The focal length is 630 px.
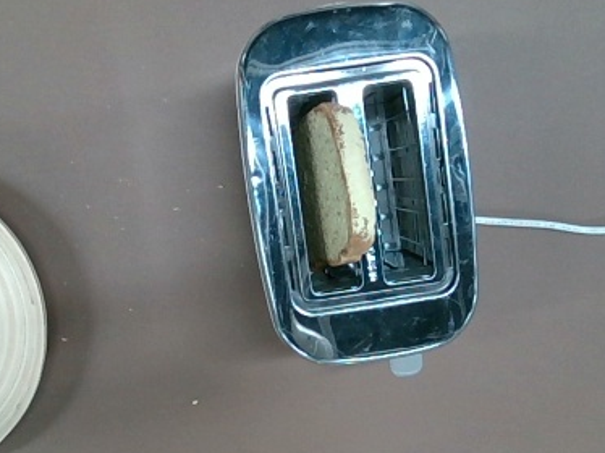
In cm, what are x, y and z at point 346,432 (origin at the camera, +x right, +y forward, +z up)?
(4.6, 63.9, -21.3)

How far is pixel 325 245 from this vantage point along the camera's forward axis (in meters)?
0.449

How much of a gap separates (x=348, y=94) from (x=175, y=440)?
0.400 meters

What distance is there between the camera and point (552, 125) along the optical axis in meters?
0.627

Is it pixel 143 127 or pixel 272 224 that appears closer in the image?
pixel 272 224

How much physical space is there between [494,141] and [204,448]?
425 millimetres

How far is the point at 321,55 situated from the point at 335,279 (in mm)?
157

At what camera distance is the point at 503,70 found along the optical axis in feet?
2.034

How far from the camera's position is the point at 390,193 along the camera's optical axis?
0.538 meters

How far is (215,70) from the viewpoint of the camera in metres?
0.603

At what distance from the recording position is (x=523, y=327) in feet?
2.104

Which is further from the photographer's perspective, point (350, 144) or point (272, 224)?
point (272, 224)

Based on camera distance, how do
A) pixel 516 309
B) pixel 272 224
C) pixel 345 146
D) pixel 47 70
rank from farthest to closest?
1. pixel 516 309
2. pixel 47 70
3. pixel 272 224
4. pixel 345 146

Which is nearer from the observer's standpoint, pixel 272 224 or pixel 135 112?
pixel 272 224

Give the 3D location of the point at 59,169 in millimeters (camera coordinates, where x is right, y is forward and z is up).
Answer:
(-237, 602, 56)

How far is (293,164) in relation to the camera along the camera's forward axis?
43.8 centimetres

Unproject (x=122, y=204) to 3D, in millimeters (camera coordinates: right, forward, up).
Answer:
(-177, 608, 21)

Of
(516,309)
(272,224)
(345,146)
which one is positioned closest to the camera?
(345,146)

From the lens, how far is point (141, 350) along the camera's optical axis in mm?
621

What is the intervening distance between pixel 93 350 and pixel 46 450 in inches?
4.70

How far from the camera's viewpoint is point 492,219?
0.629 m

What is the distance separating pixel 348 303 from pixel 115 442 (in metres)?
0.333

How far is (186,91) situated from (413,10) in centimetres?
25.2
